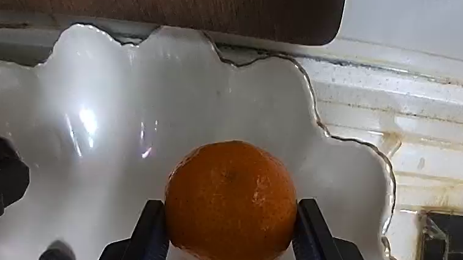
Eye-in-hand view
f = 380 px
To end up at the white scalloped bowl @ (100, 121), should the brown fruit @ (229, 199) be nudged left or right?

Left

Given a maximum jaw aperture of 31 millimeters, is the brown fruit @ (229, 199) too wide to be grasped between the jaws?

Yes

Up or down in the image: which way must the white scalloped bowl @ (100, 121) move to reach the brown fruit @ (229, 199)?

Down

How does the white scalloped bowl @ (100, 121) compare with the brown fruit @ (229, 199) in distance from the camera? Answer farther or closer.

Farther

